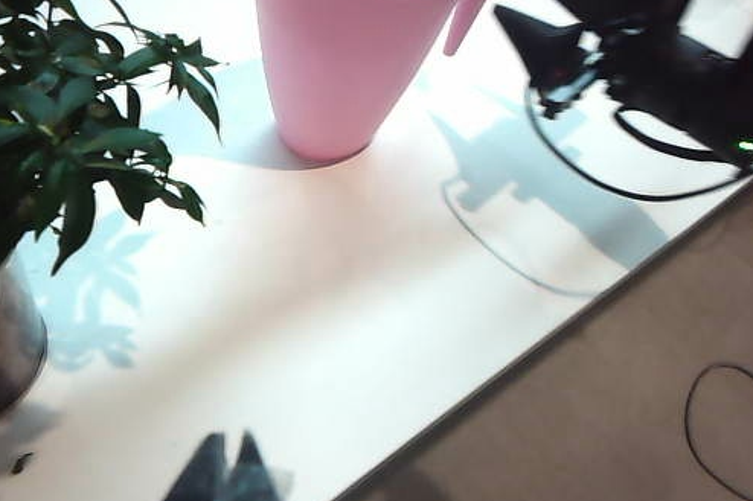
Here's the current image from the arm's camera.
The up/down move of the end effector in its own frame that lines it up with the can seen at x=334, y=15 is 0.04 metres down.
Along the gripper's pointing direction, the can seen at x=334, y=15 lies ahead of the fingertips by 0.37 metres.
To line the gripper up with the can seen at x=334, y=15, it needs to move 0.03 metres right.
